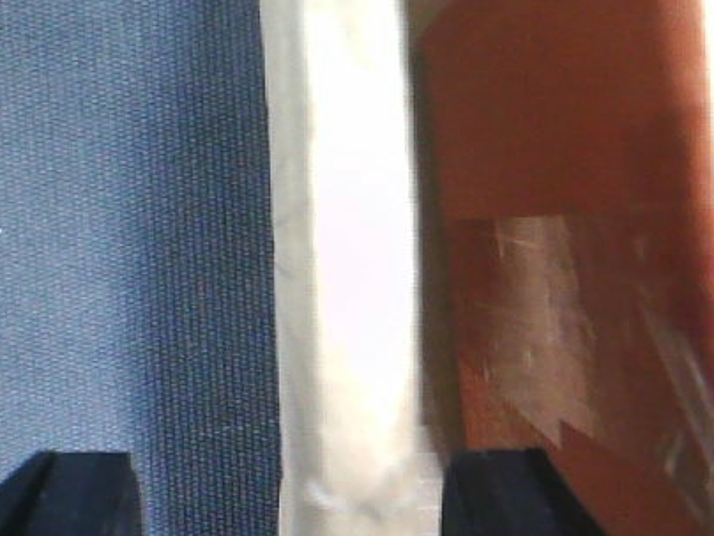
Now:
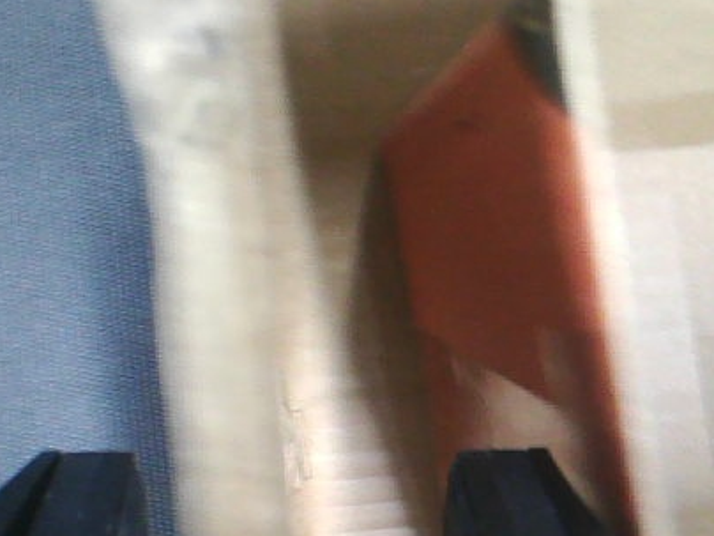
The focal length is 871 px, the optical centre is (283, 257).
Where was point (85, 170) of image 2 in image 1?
[118, 53]
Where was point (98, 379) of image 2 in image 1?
[121, 265]
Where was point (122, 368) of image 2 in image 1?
[147, 256]
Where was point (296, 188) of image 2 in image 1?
hidden
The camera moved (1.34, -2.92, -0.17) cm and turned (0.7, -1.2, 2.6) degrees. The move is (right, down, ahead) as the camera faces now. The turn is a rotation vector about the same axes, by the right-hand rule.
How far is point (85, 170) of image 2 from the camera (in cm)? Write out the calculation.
Same point in image 1: (118, 53)
Lens distortion: small
With the camera's turn undone = (118, 53) rotated by (-0.7, 1.2, -2.6) degrees = (128, 72)
Disparity in y = 72 − 170 = -98 px
Pixels from centre = 72 − 257 = -185 px
Depth = (focal length × move down − pixels from centre × move ahead) ÷ disparity = (871 × (-2.92) − (-185) × (-0.17)) ÷ (-98) = (-2543.32 − 31.45) ÷ (-98) = -2574.77 ÷ (-98) = 26.3 cm
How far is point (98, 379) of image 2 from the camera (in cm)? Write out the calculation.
Same point in image 1: (121, 265)
Lens distortion: small
With the camera's turn undone = (121, 265) rotated by (-0.7, 1.2, -2.6) degrees = (141, 282)
Disparity in y = 282 − 379 = -97 px
Pixels from centre = 282 − 257 = 25 px
Depth = (focal length × move down − pixels from centre × move ahead) ÷ disparity = (871 × (-2.92) − 25 × (-0.17)) ÷ (-97) = (-2543.32 − (-4.25)) ÷ (-97) = -2539.07 ÷ (-97) = 26.2 cm
